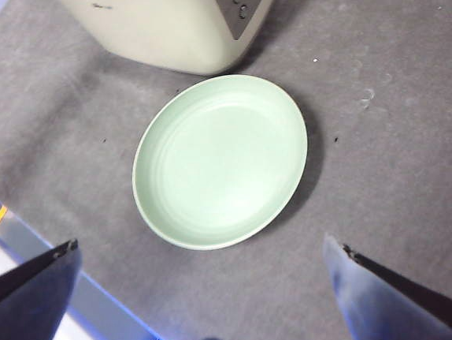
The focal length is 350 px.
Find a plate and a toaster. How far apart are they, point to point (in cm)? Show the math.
Plate: at (219, 162), depth ≈ 39.0 cm
Toaster: at (168, 31), depth ≈ 36.9 cm
Difference in the image plane ≈ 14.5 cm
Depth difference = 39.0 - 36.9 = 2.1 cm
Distance = sqrt(difference in the image plane^2 + depth difference^2) = sqrt(14.5^2 + 2.1^2) = 14.7 cm
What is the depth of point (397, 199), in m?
0.305
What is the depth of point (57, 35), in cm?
62.2
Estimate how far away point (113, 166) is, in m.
0.460
